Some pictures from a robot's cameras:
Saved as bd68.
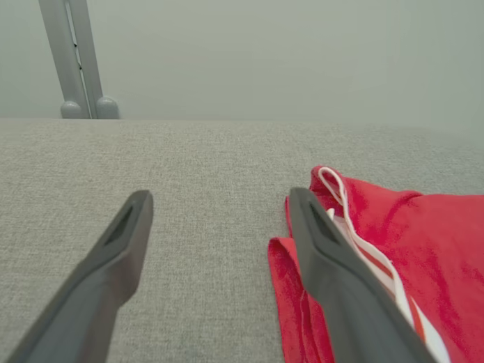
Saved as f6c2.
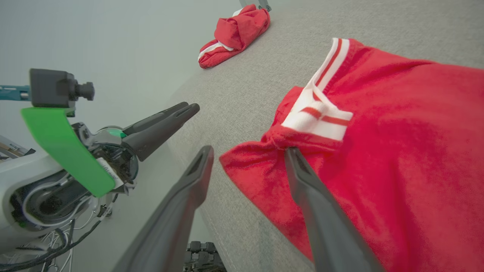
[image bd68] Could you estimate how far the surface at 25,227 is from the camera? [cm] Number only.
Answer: 19.8
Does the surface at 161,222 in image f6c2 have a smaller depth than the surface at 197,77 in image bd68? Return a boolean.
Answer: True
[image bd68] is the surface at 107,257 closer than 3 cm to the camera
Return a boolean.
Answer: False
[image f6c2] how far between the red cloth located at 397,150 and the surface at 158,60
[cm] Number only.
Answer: 95.2
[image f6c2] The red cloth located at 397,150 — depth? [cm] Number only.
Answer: 10.9
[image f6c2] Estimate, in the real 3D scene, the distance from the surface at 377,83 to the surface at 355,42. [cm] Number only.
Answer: 4.7
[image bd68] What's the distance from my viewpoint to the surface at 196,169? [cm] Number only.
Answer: 26.6
